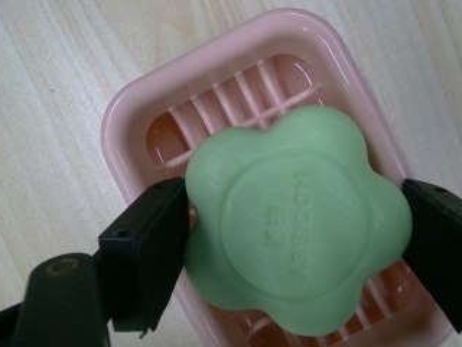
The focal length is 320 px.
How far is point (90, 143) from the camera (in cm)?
13.2
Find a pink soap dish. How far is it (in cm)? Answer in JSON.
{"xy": [276, 67], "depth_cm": 11.7}
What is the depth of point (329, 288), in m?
0.067
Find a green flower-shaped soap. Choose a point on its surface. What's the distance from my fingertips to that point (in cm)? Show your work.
Where the fingertips would meet: at (287, 191), depth ≈ 11.2 cm
Green flower-shaped soap: at (303, 227), depth ≈ 6.6 cm
Ahead = object depth - fingertip depth = 6.6 - 11.2 = -4.6 cm
Right of the fingertips ≈ 0.0 cm
Down from the fingertips ≈ 0.5 cm
Straight-line distance = √(ahead² + right² + down²) = √((-4.6)² + 0.0² + 0.5²) = 4.6 cm
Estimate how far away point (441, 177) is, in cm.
13.0
